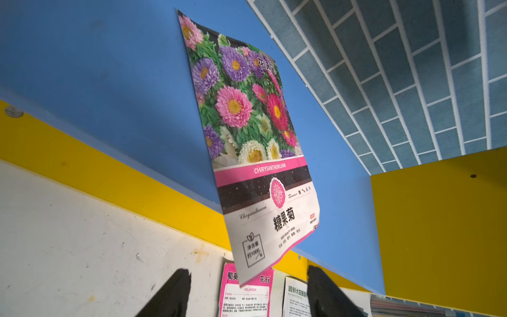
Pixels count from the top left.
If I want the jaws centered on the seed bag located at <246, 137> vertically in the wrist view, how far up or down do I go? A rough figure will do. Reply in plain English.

In the eye-in-hand camera, the up/down gap between the gripper's aim and the seed bag located at <246, 137> is 47 mm up.

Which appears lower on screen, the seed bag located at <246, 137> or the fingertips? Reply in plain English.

In the camera image, the fingertips appear lower than the seed bag located at <246, 137>.

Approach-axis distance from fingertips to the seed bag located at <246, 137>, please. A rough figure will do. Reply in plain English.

Ignoring sideways offset, the seed bag located at <246, 137> is ahead of the fingertips along the gripper's axis by 71 mm.

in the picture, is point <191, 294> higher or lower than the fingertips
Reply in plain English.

Point <191, 294> is lower in the picture.

